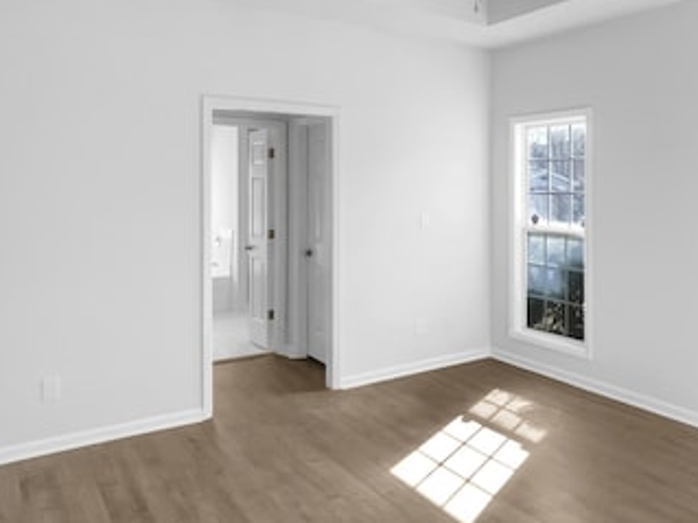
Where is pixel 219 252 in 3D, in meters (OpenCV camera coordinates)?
(-1.54, -0.09, 9.09)

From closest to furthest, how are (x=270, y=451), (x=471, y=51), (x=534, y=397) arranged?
(x=270, y=451)
(x=534, y=397)
(x=471, y=51)

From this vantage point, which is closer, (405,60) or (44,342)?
(44,342)

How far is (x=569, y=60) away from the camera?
502 centimetres

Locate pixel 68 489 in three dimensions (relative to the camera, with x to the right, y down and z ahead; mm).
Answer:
(-1355, 1137, 3665)

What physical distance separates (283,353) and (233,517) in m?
3.27

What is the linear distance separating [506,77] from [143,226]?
309 centimetres

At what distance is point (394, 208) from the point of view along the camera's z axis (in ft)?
17.9

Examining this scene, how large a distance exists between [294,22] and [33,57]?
1605 millimetres

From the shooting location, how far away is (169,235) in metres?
4.53

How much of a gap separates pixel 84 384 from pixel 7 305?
0.60 meters

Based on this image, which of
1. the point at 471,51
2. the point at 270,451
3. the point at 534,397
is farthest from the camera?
the point at 471,51

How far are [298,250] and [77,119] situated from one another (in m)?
2.45

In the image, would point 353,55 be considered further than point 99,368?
Yes

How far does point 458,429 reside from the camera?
4.23m

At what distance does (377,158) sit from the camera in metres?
5.34

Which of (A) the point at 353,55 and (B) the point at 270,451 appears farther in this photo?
(A) the point at 353,55

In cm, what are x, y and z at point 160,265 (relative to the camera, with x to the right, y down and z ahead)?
(-111, 4, 451)

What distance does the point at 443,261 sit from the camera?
225 inches

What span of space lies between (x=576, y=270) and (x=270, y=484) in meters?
2.92

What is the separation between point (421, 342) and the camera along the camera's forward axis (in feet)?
18.4

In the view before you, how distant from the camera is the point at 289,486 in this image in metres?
3.54

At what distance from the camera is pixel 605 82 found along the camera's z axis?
185 inches
